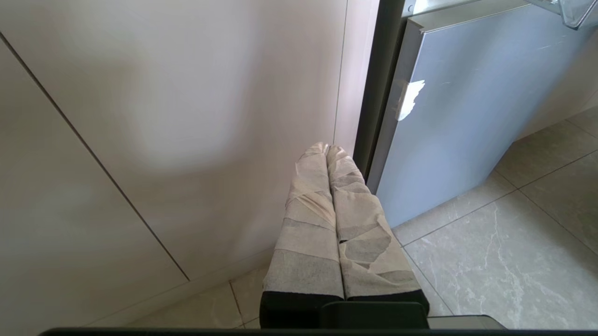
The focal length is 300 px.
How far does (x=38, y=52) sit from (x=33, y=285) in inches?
22.32

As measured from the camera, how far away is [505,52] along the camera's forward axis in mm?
664

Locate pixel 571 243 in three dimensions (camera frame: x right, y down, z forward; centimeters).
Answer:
(99.8, 26.6, 110.4)

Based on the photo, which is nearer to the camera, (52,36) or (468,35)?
(52,36)

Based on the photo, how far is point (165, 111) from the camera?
0.51m

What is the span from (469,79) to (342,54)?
0.30 m

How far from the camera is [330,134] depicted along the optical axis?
730 millimetres

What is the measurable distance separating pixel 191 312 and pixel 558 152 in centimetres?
163.9

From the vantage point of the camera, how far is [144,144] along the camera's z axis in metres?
0.54

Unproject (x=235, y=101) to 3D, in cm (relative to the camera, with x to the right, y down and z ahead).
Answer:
(-10.5, -12.2, 54.9)

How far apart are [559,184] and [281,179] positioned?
48.59 inches

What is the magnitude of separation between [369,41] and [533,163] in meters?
1.19

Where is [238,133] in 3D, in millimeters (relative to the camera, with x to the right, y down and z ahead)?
(-111, -72, 607)

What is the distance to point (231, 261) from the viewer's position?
3.185ft

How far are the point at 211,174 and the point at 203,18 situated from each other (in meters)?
0.32

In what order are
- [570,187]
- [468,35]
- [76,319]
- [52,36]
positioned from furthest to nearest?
[570,187]
[76,319]
[468,35]
[52,36]

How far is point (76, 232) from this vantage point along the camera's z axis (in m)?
0.63

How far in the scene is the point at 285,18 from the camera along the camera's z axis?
47.8cm

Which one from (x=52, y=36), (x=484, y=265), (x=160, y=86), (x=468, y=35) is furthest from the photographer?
(x=484, y=265)

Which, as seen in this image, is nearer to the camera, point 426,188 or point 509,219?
point 426,188

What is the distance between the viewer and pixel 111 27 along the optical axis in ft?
1.28

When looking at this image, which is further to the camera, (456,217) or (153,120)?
(456,217)

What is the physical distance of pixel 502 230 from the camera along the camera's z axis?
44.77 inches
